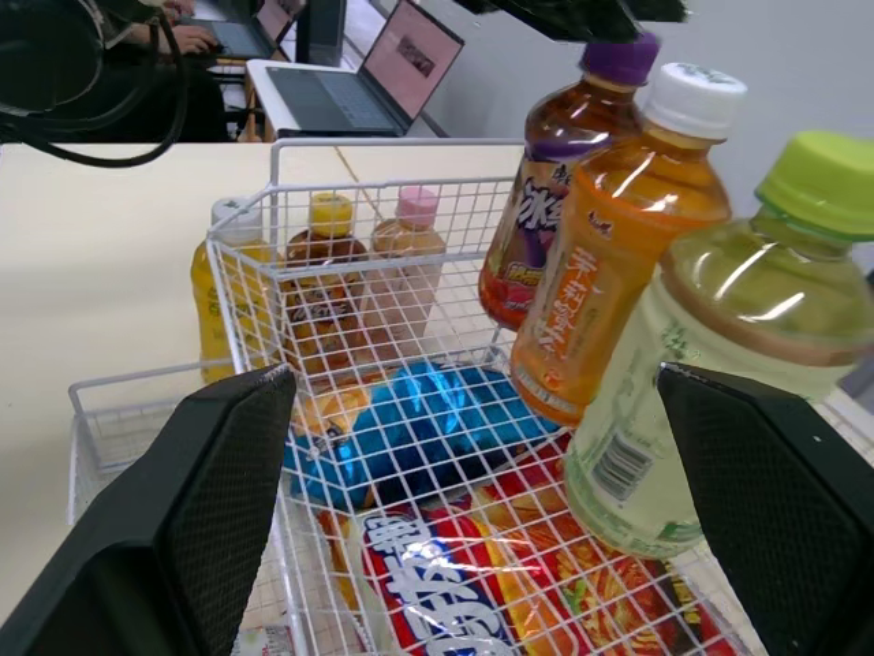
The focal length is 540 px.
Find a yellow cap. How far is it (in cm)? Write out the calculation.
Location: (821, 181)
Endpoints: (815, 131), (815, 226)
Size in pixels = 226 - 131 = 95 px
Real size ≈ 2.4 cm
Depth = focal length × real size / size in pixels = 540 × 2.4 / 95 = 13.6 cm
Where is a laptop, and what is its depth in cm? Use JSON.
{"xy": [374, 101], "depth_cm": 120.3}
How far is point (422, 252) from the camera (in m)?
0.40
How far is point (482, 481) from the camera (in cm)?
31.1
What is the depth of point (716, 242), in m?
0.16
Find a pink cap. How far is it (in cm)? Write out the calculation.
Location: (417, 204)
Endpoints: (397, 202), (436, 209)
Size in pixels = √((436 - 397)² + (209 - 202)²) = 40 px
Real size ≈ 2.8 cm
Depth = focal length × real size / size in pixels = 540 × 2.8 / 40 = 37.8 cm
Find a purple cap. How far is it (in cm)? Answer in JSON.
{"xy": [617, 62], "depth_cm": 21.7}
